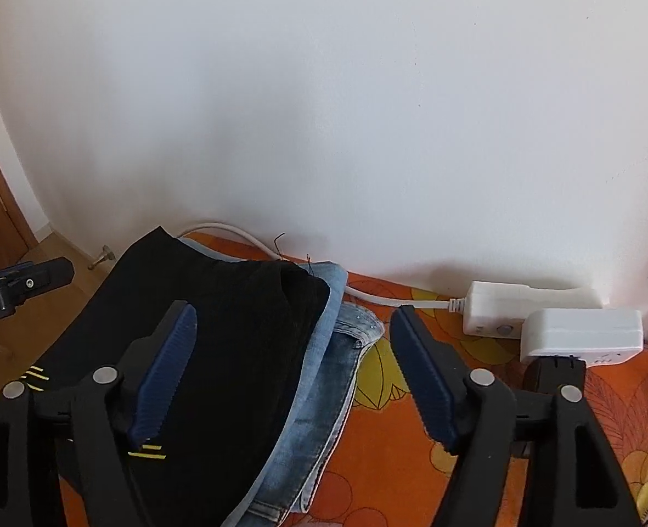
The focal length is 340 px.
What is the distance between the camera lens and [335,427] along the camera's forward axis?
194 millimetres

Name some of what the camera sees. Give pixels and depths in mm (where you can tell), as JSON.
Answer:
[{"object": "white adapter", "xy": [578, 336]}, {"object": "orange flowered bedcover", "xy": [500, 505]}, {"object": "white power strip", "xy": [523, 308], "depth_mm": 207}, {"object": "white cable", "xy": [234, 231]}]

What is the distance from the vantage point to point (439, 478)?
0.175 metres

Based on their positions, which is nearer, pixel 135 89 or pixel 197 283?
pixel 197 283

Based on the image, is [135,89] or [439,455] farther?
[135,89]

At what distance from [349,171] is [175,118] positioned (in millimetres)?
195

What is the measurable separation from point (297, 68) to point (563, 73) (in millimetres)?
179

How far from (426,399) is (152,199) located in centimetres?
46.1

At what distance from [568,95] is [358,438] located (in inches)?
9.61

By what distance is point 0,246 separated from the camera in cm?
93.1

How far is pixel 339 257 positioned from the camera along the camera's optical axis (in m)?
0.317

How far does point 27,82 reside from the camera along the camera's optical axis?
1.491ft

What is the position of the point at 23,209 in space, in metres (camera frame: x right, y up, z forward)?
(-1.265, 0.184, 1.000)

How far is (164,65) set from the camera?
10.19 inches

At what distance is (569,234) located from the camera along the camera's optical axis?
0.629 ft

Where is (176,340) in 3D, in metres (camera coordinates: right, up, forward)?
(-0.041, -0.023, 0.089)

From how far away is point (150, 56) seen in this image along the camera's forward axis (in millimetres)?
258

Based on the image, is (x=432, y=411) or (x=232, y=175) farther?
(x=232, y=175)
